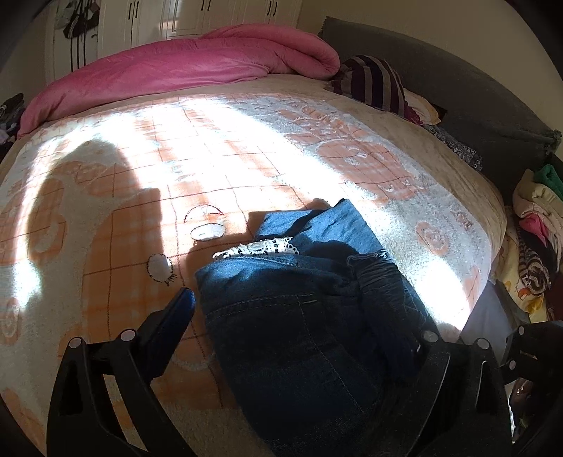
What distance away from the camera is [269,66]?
81.5cm

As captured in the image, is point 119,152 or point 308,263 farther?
point 119,152

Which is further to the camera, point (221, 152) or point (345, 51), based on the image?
point (345, 51)

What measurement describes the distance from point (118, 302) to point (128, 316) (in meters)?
0.018

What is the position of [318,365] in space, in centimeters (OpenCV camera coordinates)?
(2.2, 7.5, 10.2)

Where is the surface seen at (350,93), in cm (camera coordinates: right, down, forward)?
(33.5, -64.6, 82.3)

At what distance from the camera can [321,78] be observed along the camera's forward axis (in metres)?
0.999

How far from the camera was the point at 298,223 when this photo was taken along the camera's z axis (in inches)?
8.62

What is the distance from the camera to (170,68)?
19.01 inches

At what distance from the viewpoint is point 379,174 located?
0.353 metres

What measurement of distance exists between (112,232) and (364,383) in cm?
25.8

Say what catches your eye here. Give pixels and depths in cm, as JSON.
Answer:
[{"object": "folded blue denim pants", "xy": [303, 302], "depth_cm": 13.0}, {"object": "rolled pink quilt", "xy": [197, 67], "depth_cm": 53.0}, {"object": "peach-and-white fleece blanket", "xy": [218, 148], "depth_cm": 31.3}]

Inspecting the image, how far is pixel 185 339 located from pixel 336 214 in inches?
7.28

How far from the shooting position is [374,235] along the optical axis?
0.735 ft

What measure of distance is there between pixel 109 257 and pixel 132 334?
0.490 feet

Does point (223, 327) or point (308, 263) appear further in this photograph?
point (308, 263)

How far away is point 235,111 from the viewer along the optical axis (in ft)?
1.398

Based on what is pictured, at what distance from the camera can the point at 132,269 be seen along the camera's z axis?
164mm
